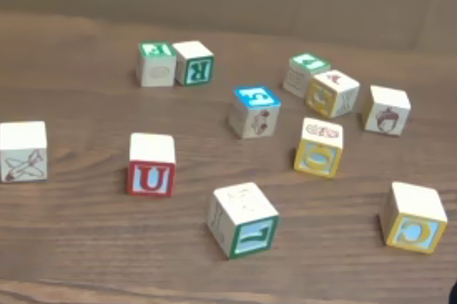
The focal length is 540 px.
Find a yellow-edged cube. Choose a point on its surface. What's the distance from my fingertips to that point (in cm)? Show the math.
Where the fingertips would meet: pixel (159, 289), depth ~ 9.5 cm
Yellow-edged cube: pixel (412, 218), depth ~ 32.9 cm
Ahead = object depth - fingertip depth = 32.9 - 9.5 = 23.4 cm
Right of the fingertips ~ 15.3 cm
Down from the fingertips ~ 4.0 cm
Straight-line distance = sqrt(ahead**2 + right**2 + down**2) = sqrt(23.4**2 + 15.3**2 + 4.0**2) = 28.2 cm
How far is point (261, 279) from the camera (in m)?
0.309
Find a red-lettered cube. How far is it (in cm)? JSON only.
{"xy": [150, 163], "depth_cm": 34.7}
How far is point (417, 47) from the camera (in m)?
0.635
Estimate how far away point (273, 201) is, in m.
0.370
